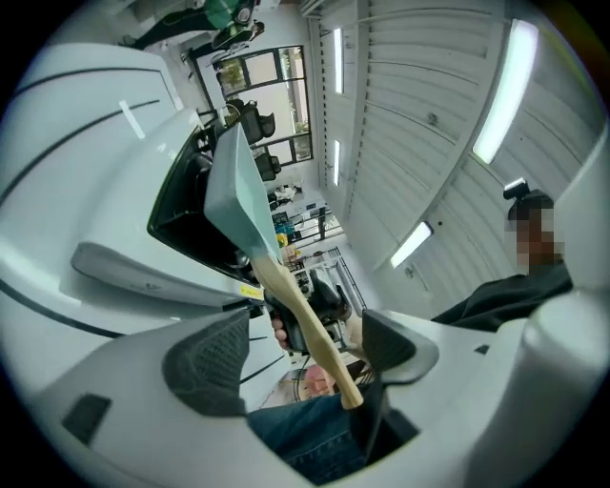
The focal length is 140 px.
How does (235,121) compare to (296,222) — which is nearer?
(235,121)

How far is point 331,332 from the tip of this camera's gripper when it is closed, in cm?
12.8

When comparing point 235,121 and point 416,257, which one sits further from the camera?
point 416,257

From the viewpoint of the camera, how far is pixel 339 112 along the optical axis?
2444 millimetres

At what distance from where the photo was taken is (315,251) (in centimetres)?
422.0

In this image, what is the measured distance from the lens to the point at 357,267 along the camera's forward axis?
3914 mm

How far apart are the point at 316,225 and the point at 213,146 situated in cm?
418.6

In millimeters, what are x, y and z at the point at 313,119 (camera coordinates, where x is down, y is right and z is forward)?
(-3364, 223, 3207)

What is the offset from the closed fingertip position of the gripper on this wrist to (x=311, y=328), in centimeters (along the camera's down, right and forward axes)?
(1.8, -0.3, 0.1)

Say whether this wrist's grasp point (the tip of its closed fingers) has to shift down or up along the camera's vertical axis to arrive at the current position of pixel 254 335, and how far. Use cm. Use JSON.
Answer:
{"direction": "down", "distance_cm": 19.0}

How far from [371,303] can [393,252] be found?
1.94 m

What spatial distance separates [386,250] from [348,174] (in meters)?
1.85

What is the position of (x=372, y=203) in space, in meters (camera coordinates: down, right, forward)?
(-0.839, 1.418, 2.821)

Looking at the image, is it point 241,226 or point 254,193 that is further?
point 254,193

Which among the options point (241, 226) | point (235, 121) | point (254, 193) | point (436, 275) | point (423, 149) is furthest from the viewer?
point (436, 275)

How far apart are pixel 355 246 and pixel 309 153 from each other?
10.448 feet

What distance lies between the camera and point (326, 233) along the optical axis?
4.23 meters

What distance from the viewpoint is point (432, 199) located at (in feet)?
4.21

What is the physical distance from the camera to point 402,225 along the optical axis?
85.29 inches

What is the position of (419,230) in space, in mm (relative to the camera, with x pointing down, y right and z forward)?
(-161, 1413, 1497)

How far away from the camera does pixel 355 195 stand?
3.35 m

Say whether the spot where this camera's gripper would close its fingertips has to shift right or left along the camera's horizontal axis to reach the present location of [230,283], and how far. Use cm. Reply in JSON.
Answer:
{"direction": "left", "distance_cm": 9.7}

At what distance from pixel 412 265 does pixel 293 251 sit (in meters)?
3.08

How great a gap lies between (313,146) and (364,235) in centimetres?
305.3

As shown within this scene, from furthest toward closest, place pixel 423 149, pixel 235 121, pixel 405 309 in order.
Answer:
1. pixel 405 309
2. pixel 423 149
3. pixel 235 121

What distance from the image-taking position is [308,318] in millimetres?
114

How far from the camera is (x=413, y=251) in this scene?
5.620 ft
